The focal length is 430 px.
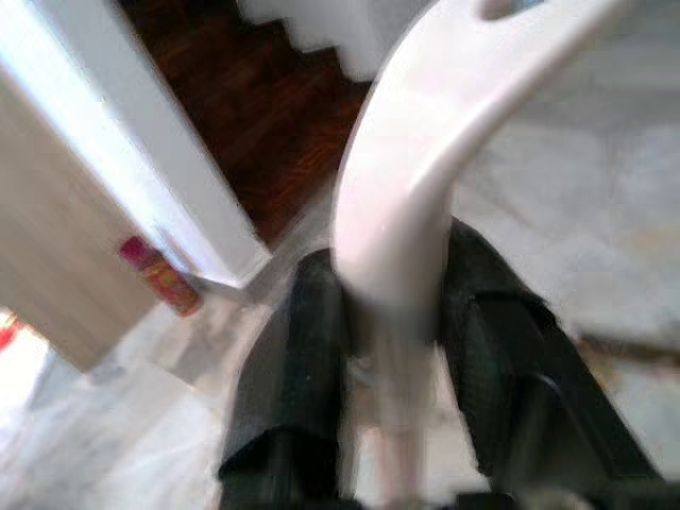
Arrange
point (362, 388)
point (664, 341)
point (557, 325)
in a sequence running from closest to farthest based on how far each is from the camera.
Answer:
point (557, 325)
point (362, 388)
point (664, 341)

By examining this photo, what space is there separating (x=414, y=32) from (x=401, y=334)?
5.1 cm

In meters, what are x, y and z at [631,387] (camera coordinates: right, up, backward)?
(0.551, -0.258, -0.804)

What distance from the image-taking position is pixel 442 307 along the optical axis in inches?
3.04

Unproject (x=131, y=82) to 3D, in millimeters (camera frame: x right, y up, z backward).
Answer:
(-463, 373, -949)

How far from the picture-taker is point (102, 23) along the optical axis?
906mm

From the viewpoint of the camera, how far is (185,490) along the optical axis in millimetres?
923

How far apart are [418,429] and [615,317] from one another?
92.3cm

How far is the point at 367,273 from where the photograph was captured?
2.80 inches

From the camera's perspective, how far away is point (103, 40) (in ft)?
2.981

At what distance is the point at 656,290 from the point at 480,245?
0.998 m

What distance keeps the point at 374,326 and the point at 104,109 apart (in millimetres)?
1061

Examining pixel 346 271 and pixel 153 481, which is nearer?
pixel 346 271

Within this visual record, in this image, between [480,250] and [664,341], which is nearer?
[480,250]

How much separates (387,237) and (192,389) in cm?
120.2

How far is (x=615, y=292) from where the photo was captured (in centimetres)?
88.6

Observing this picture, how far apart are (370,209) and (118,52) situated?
1.075 metres

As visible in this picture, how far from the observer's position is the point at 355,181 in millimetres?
69

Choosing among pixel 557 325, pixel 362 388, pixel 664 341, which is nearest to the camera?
pixel 557 325

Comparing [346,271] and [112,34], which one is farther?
[112,34]

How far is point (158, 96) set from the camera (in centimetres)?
99.2

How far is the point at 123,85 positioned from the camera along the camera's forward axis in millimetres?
940

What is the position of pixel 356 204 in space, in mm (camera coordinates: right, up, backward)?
(3, 7, -69)
